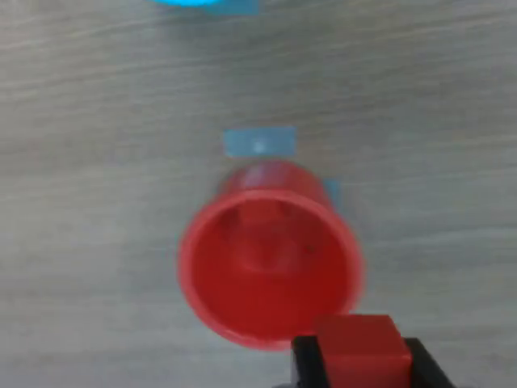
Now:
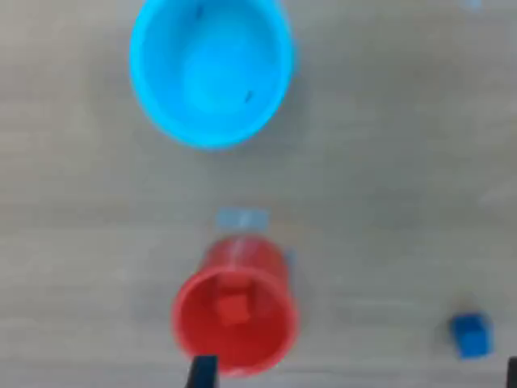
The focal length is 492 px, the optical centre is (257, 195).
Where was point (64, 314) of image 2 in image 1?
[45, 290]
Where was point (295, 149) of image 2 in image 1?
[326, 26]
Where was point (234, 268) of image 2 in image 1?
[260, 193]
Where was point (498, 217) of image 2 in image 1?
out of view
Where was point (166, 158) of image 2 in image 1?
[150, 62]
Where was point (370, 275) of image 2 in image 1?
[440, 198]
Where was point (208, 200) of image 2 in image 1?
[213, 117]
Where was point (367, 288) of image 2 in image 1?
[437, 217]
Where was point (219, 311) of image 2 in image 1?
[242, 266]
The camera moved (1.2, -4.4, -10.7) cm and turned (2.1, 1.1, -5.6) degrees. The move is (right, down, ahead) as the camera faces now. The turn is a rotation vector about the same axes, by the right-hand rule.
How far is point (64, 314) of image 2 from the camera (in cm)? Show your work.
Match in image 1: (45, 290)
Lens distortion: small
Without the rotation = (45, 290) rotated by (-2.1, -1.1, 5.6) degrees = (23, 288)
Parallax in x = 23 - 64 = -41 px
Pixels from centre = 23 - 257 = -234 px
Depth = (focal length * move right - pixels from centre * move ahead) / parallax = (492 * 1.2 - (-234) * (-10.7)) / (-41) = (590.4 - 2503.8) / (-41) = -1913.4 / (-41) = 46.7 cm
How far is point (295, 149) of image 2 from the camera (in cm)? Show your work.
Match in image 1: (326, 26)
Lens distortion: small
Without the rotation = (326, 26) rotated by (-2.1, -1.1, 5.6) degrees = (331, 53)
Parallax in y = 53 - 149 = -96 px
Pixels from centre = 53 - 195 = -142 px
Depth = (focal length * move down - pixels from centre * move ahead) / parallax = (492 * (-4.4) - (-142) * (-10.7)) / (-96) = (-2164.8 - 1519.4) / (-96) = -3684.2 / (-96) = 38.4 cm
